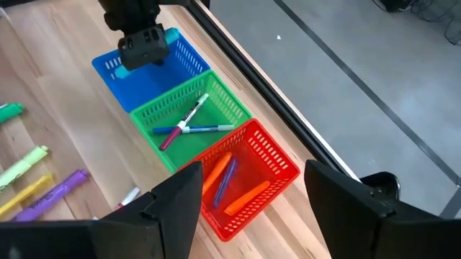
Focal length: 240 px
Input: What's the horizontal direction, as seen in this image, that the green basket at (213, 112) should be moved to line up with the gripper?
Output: Right.
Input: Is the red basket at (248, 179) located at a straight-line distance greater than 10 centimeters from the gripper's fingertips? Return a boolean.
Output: True
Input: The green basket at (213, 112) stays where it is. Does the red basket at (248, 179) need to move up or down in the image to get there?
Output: Up.
